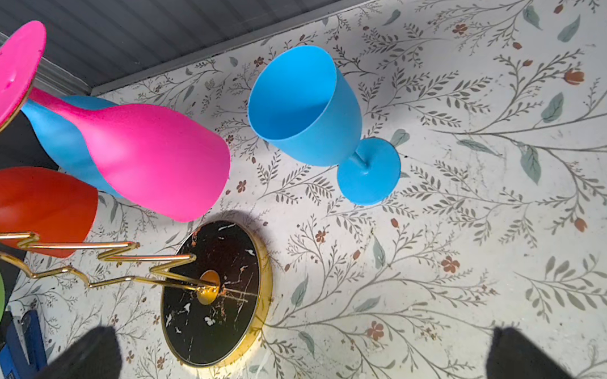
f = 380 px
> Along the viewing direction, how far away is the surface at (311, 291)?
~42.4cm
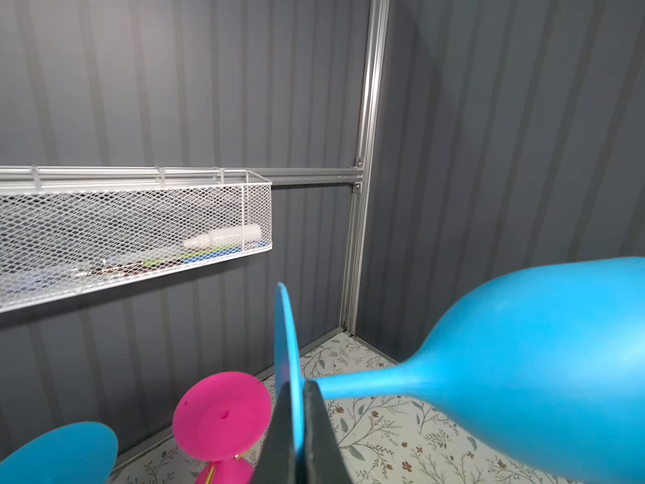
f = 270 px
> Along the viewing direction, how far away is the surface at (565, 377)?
~9.1cm
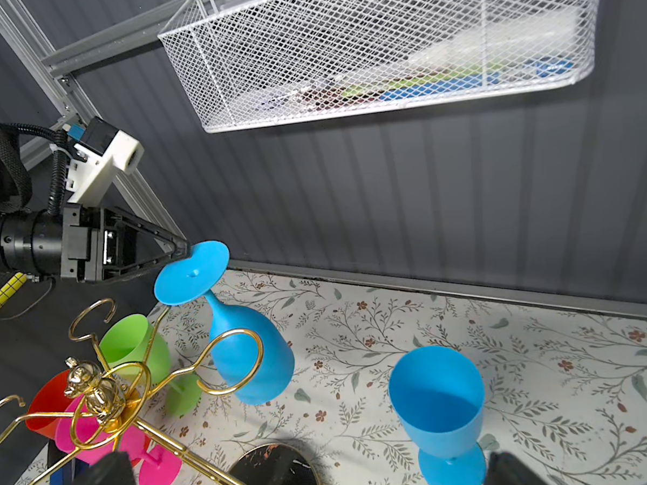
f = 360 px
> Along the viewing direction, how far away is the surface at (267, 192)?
~68.7cm
